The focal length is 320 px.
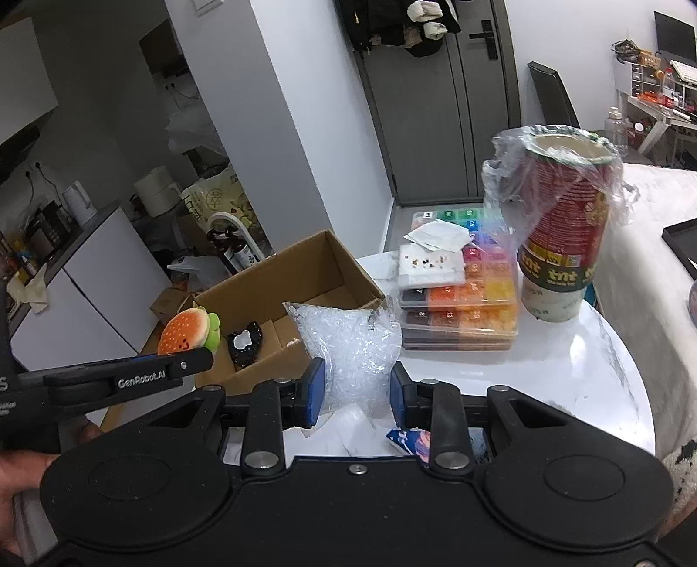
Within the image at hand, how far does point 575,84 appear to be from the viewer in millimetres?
1145

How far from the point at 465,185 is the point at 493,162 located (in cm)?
162.4

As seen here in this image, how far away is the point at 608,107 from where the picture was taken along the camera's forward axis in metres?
1.148

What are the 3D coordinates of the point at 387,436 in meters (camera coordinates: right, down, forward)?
(0.027, 0.140, 0.285)

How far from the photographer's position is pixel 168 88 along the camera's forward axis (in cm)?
201.9

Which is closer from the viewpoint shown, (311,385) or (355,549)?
(355,549)

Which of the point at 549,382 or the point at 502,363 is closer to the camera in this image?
the point at 549,382

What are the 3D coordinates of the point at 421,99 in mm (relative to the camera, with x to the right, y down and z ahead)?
(328, -981, 1470)

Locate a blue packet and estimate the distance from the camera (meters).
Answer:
(410, 438), 0.273 meters

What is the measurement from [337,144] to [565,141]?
960 millimetres

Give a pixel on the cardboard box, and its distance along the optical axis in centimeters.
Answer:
(305, 266), 42.7 centimeters

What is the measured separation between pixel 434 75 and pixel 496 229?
4.830ft

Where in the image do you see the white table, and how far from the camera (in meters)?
(566, 380), 0.285 meters

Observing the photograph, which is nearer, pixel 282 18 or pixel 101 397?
pixel 101 397

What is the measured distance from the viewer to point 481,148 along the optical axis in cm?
158.4

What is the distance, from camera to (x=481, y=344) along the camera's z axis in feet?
1.106

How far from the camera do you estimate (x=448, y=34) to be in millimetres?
1172

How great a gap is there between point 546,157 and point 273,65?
0.742 meters

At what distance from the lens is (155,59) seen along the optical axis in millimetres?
1418

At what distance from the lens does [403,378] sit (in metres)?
0.111

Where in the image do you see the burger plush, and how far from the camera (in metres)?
(185, 329), 0.232 metres
